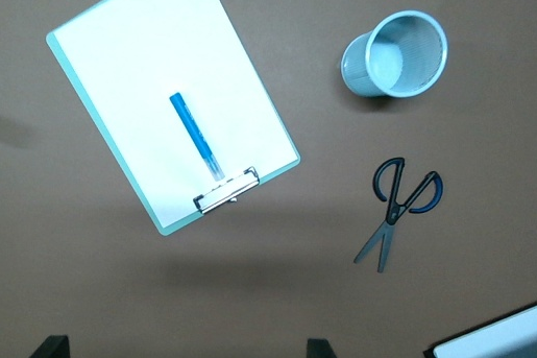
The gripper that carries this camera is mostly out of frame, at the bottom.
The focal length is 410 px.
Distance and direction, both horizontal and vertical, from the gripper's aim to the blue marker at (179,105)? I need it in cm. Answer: 3.6 cm left and 14.2 cm up to line up with the blue marker.
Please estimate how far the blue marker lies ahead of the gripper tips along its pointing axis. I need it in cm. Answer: 38.6 cm or so.
